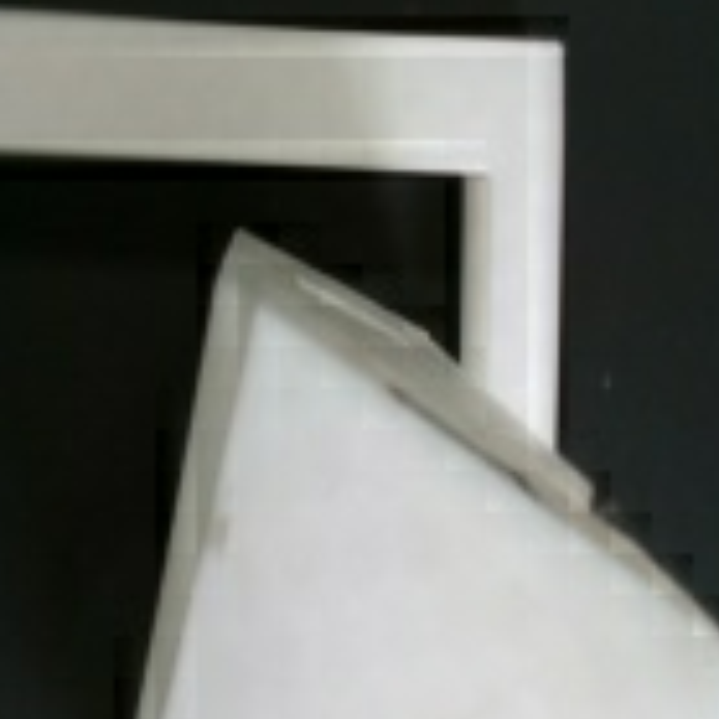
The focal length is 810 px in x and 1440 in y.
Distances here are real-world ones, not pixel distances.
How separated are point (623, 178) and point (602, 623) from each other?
184 mm

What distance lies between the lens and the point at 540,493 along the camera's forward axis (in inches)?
3.57

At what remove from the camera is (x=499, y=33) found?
9.95 inches

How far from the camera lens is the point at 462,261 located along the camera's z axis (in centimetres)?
24.4

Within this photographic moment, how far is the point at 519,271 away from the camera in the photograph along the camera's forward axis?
23.4 cm

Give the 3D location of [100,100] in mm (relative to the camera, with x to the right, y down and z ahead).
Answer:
(-68, -38, 212)

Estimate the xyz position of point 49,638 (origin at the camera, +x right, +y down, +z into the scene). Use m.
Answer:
(-0.095, 0.048, 0.249)

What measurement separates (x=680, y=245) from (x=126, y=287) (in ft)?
0.568

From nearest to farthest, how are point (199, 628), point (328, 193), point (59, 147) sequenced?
point (199, 628)
point (59, 147)
point (328, 193)

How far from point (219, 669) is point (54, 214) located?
176 millimetres

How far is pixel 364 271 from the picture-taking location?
0.252 metres

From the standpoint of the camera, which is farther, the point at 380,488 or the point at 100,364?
the point at 100,364

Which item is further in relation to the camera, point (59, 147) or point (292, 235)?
point (292, 235)

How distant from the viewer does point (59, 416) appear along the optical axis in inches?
9.64

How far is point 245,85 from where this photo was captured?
21.6cm

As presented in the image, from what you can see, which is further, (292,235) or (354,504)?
(292,235)

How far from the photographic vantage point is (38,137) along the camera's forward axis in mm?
211

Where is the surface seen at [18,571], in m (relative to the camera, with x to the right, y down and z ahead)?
(-0.104, 0.036, 0.246)

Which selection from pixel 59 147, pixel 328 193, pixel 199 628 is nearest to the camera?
pixel 199 628

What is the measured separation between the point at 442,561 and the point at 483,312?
0.495 ft

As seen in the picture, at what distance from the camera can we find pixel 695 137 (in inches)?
10.31

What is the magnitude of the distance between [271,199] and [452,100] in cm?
5.8
